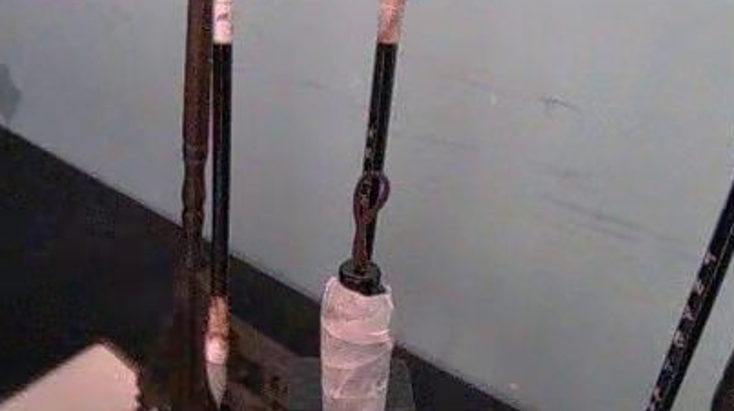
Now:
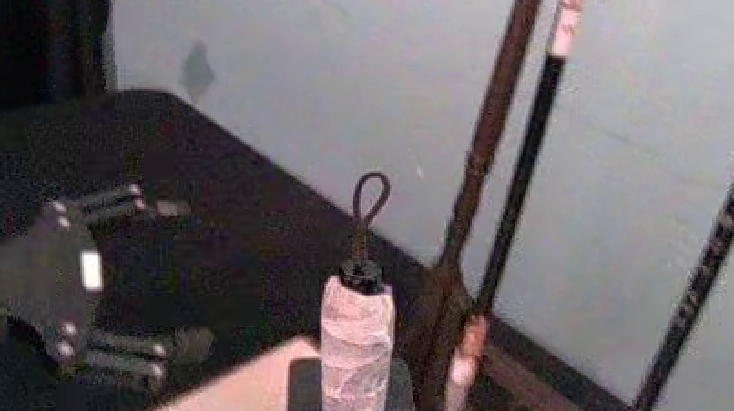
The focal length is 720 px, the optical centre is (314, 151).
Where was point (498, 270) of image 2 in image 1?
[223, 249]
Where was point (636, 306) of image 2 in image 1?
[409, 264]
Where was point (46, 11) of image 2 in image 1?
out of view
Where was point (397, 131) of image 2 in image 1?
hidden
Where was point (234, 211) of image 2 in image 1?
[42, 228]
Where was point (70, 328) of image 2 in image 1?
out of view
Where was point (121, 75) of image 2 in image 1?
out of view
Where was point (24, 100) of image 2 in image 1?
out of view
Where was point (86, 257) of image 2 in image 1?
out of view
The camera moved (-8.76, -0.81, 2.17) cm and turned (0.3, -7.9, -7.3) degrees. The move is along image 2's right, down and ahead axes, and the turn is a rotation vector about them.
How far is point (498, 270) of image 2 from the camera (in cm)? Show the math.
Match in image 1: (223, 249)
Lens distortion: small
Corrected for the turn = (223, 249) rotated by (-0.3, 7.9, 7.3) degrees = (311, 246)
Parallax in x = 311 - 498 = -187 px
Pixels from centre = 311 - 314 = -3 px
Depth = (focal length · move right - pixels from centre · move ahead) / parallax = (720 · (-8.76) - (-3) · 2.17) / (-187) = (-6307.2 - (-6.51)) / (-187) = -6300.69 / (-187) = 33.7 cm
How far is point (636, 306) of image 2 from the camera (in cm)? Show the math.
Match in image 1: (409, 264)
Lens distortion: small
Corrected for the turn = (409, 264) rotated by (-0.3, 7.9, 7.3) degrees = (496, 289)
Parallax in x = 496 - 636 = -140 px
Pixels from centre = 496 - 314 = 182 px
Depth = (focal length · move right - pixels from centre · move ahead) / parallax = (720 · (-8.76) - 182 · 2.17) / (-140) = (-6307.2 - 394.94) / (-140) = -6702.14 / (-140) = 47.9 cm
